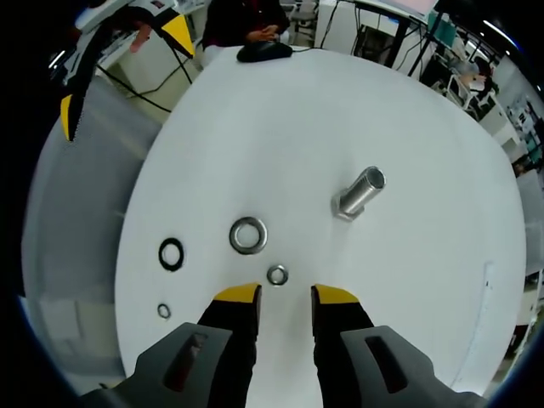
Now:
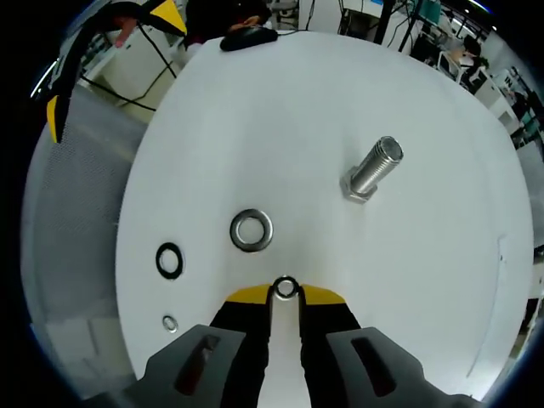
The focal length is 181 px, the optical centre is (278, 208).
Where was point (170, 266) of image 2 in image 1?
[171, 259]
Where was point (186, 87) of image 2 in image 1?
[200, 95]
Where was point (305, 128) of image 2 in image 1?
[306, 149]
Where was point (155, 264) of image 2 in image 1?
[157, 256]
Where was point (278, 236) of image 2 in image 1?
[271, 243]
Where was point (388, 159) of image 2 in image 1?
[372, 187]
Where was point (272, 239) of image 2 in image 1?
[266, 245]
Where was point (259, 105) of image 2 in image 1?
[267, 122]
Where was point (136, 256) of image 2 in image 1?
[140, 247]
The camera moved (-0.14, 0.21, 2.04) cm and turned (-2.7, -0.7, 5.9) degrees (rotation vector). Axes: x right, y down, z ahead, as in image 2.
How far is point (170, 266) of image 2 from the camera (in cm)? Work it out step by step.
Same point in image 1: (171, 259)
Lens distortion: too large to triangulate
Depth ≈ 14.0 cm
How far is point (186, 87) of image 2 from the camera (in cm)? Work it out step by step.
Same point in image 1: (200, 95)
Lens distortion: too large to triangulate
Depth ≈ 20.3 cm
